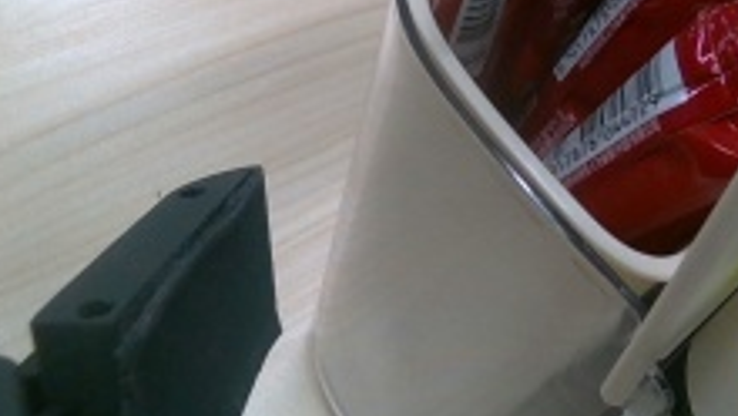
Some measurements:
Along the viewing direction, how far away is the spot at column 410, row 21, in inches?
4.3in
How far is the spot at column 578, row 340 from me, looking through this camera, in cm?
10.3cm
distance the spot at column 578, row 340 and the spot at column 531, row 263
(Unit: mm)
13mm
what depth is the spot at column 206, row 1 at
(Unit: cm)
29.4cm
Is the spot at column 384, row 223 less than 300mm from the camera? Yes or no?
yes
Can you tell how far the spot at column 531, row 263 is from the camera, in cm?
10.5cm
